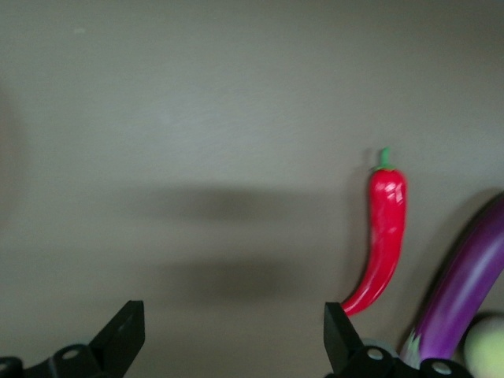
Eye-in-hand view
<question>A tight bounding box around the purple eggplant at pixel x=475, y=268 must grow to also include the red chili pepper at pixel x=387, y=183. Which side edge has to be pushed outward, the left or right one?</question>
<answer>Left</answer>
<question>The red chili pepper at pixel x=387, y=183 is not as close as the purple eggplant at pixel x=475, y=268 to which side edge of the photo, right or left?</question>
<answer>Right</answer>
